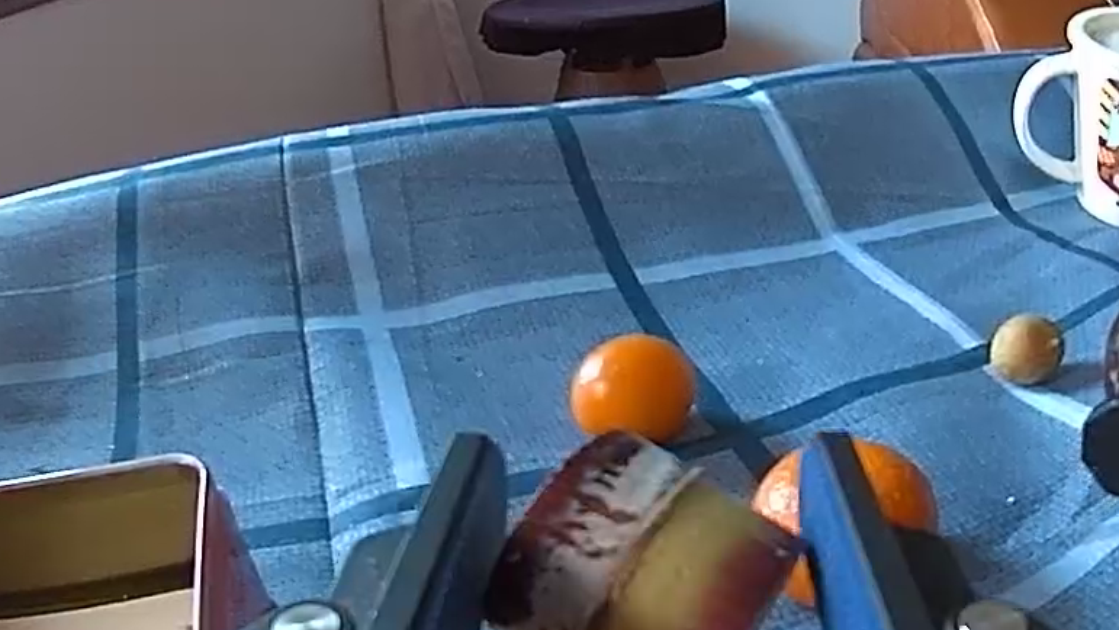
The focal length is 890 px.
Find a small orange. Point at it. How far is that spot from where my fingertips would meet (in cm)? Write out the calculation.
Where the fingertips would meet: pixel (647, 462), depth: about 13.1 cm
Small orange: pixel (639, 381), depth: about 27.1 cm
Forward = object depth - fingertip depth = 27.1 - 13.1 = 14.0 cm
Right of the fingertips: about -0.3 cm
Down from the fingertips: about 1.1 cm
Total distance = sqrt(forward^2 + right^2 + down^2) = sqrt(14.0^2 + (-0.3)^2 + 1.1^2) = 14.0 cm
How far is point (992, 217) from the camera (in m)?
0.423
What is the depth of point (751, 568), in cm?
9.9
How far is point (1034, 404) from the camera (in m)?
0.283
